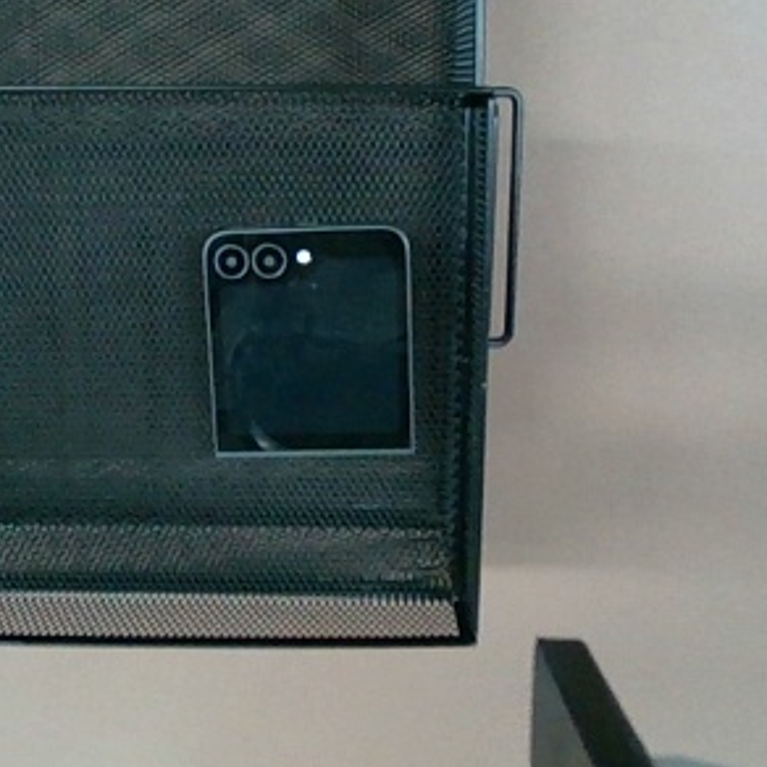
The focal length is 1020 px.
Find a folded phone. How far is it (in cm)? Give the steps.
Location: (306, 340)
Edge pixels: (307, 230), (311, 451)
Apparent size = sqrt((311 - 307)^2 + (451 - 230)^2) = 221 px
Real size: about 7.9 cm
Distance = focal length * real size / apparent size = 1020 * 7.9 / 221 = 36.5 cm
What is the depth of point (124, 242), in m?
0.489
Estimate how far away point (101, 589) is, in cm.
39.3
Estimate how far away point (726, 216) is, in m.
0.483
